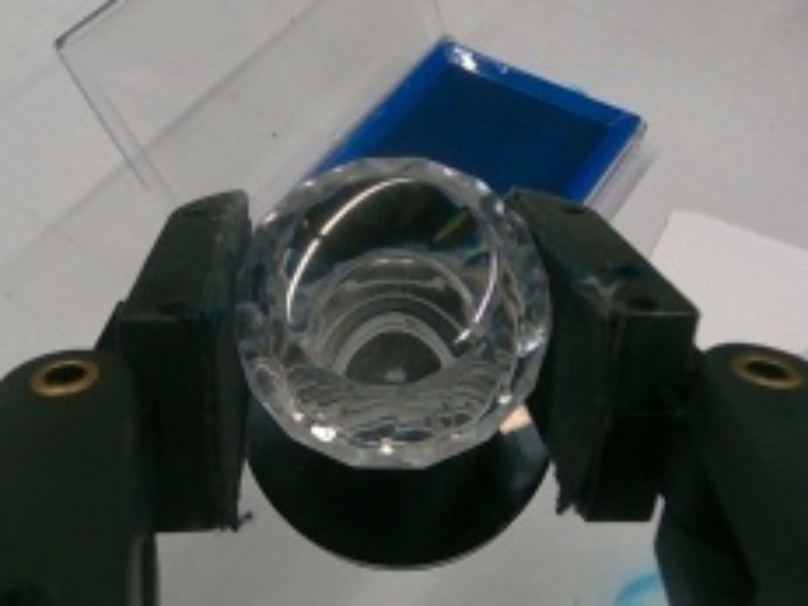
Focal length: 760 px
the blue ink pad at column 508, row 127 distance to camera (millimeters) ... 272
